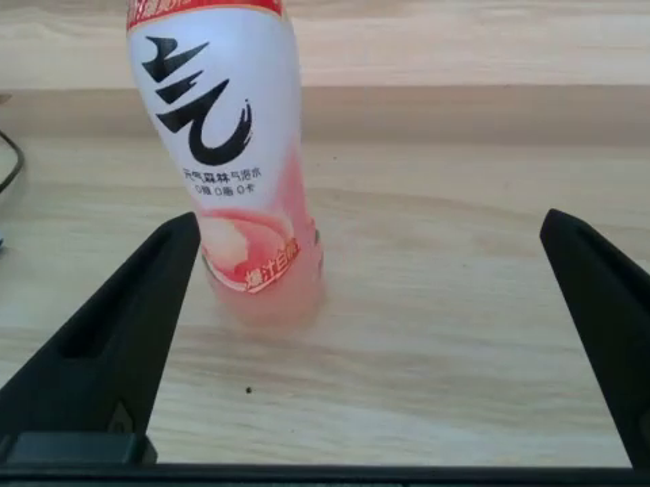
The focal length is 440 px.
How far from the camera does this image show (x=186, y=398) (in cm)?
22.6

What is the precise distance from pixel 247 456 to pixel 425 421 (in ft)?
0.273

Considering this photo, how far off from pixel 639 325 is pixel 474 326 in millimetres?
169

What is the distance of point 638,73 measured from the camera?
1.404 feet

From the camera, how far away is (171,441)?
0.688 feet

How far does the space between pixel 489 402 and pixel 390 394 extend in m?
0.047

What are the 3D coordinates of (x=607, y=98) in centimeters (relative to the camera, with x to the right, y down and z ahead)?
(27.6, -14.2, 42.1)

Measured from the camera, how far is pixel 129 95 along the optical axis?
0.565 metres

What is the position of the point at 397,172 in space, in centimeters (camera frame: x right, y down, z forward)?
(6.0, -5.8, 36.1)

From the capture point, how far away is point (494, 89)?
458 mm

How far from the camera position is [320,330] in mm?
250

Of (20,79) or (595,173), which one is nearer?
(595,173)

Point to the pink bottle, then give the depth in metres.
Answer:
[230,161], 0.172 metres

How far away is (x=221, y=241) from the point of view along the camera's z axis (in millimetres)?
201

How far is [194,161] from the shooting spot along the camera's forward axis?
0.559 feet

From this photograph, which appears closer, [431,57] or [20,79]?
[431,57]

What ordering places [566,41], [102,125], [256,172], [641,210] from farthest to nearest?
[102,125] → [566,41] → [641,210] → [256,172]

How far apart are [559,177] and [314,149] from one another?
8.07 inches
